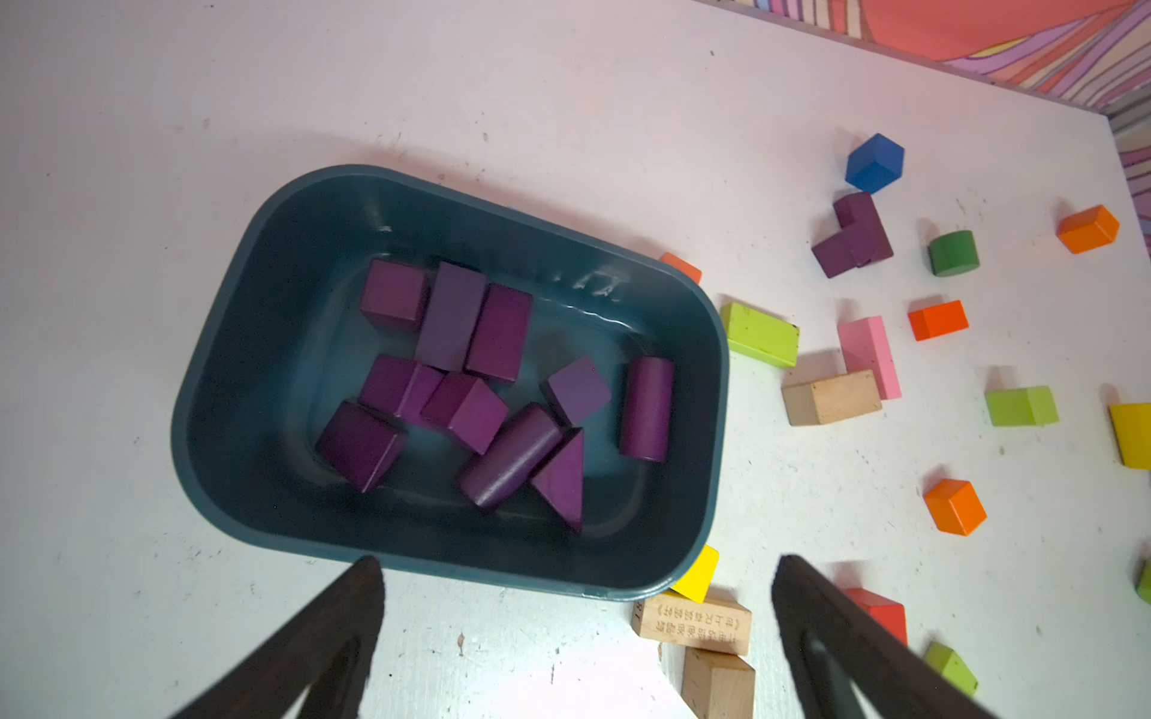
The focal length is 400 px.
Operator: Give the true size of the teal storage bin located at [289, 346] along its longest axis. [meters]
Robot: 0.243
